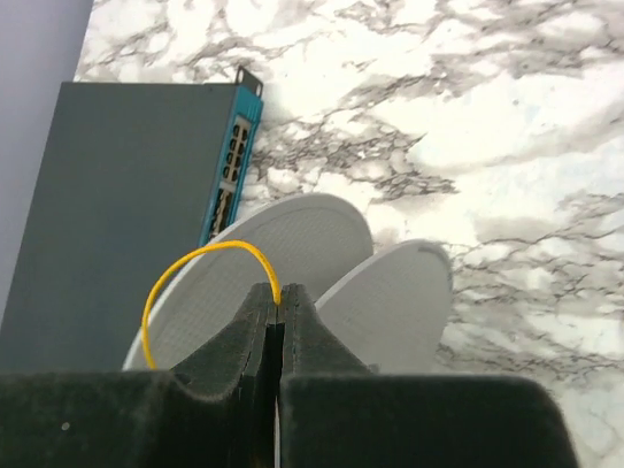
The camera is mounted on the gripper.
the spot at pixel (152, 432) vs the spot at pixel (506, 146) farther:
the spot at pixel (506, 146)
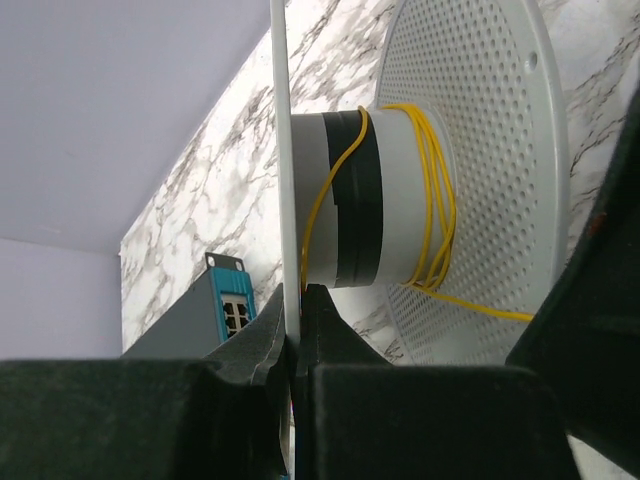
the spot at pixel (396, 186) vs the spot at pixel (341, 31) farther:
the spot at pixel (341, 31)
